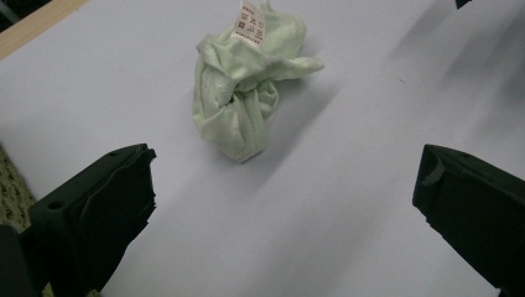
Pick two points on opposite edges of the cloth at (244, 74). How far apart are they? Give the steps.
Actual span ~ 7.1 cm
Endpoints: (199, 42), (278, 98)
Span in the image = sqrt((278 - 199)**2 + (98 - 42)**2) = 97 px
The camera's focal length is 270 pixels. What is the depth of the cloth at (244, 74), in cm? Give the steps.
Distance from the camera = focal length * actual span / span in the image = 270 * 7.1 / 97 = 19.8 cm
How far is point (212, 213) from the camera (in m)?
0.198
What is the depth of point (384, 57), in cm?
24.7
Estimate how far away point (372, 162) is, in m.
0.202
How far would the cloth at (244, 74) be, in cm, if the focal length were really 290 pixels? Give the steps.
Distance from the camera = focal length * actual span / span in the image = 290 * 7.1 / 97 = 21.2 cm
